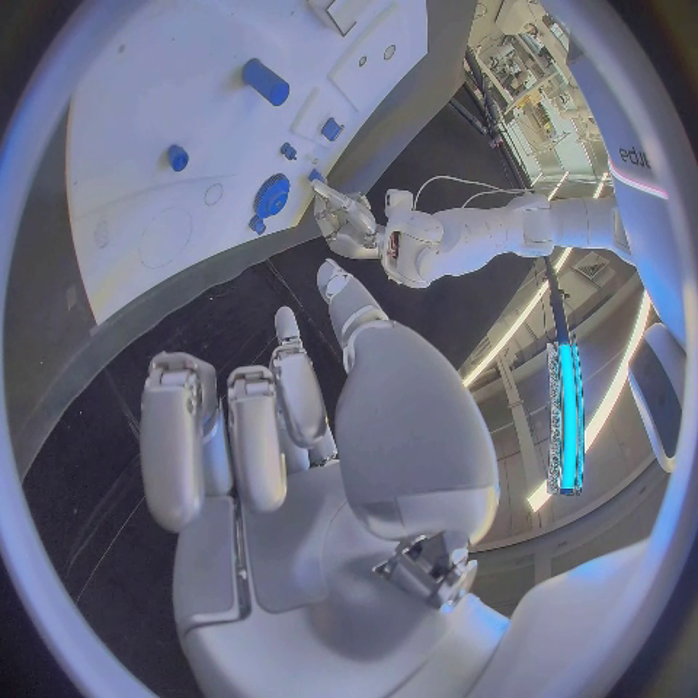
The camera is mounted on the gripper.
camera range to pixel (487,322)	1133 mm
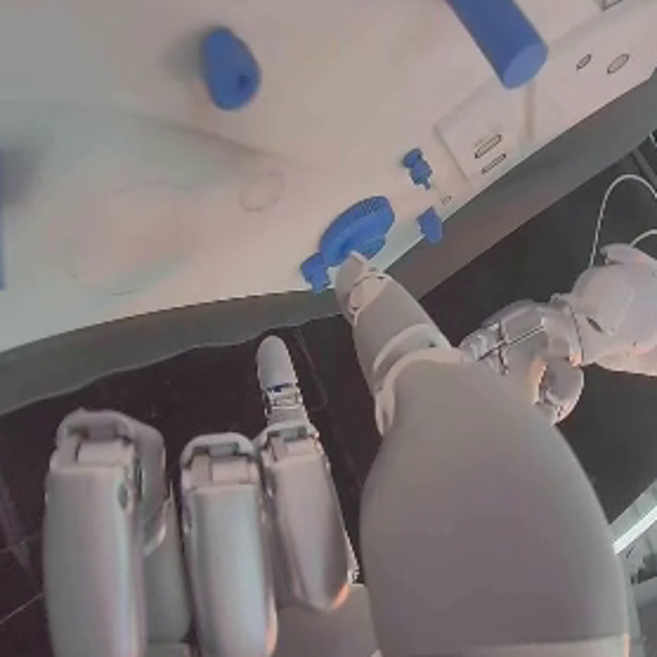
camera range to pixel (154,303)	184 mm
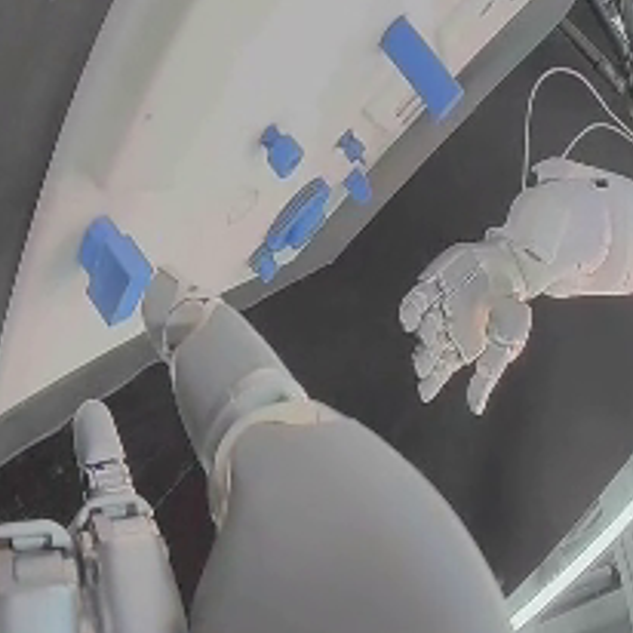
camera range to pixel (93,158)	100 mm
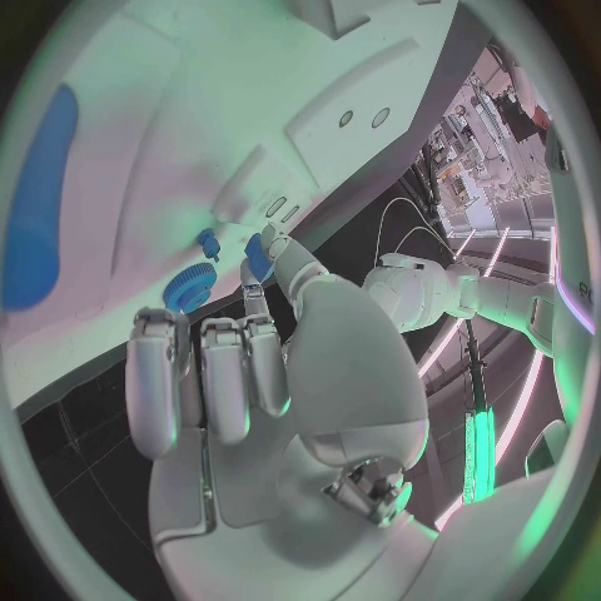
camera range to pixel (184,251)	120 mm
